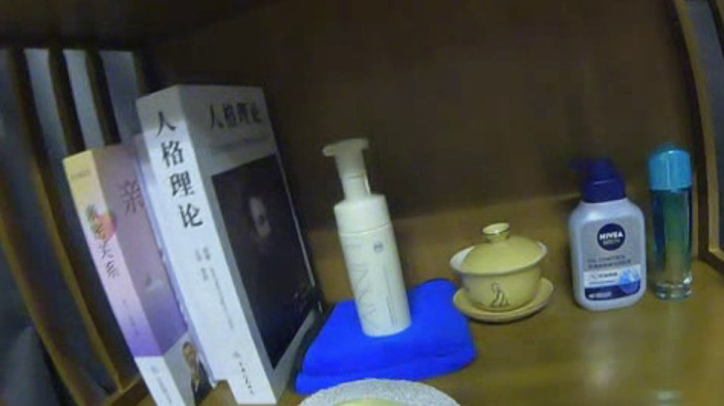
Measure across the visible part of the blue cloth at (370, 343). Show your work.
Real span ≈ 13.1 cm
Endpoints: (304, 359), (468, 321)
Apparent span = √((468 - 304)² + (359 - 321)²) = 168 px
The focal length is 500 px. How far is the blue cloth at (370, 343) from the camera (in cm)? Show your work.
Distance from the camera = focal length × real span / apparent span = 500 × 13.1 / 168 = 39.0 cm
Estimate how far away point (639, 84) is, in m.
0.387
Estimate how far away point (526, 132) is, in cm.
43.1
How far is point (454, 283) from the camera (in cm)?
48.6
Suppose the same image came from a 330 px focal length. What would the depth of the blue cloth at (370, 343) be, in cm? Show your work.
Distance from the camera = focal length × real span / apparent span = 330 × 13.1 / 168 = 25.7 cm
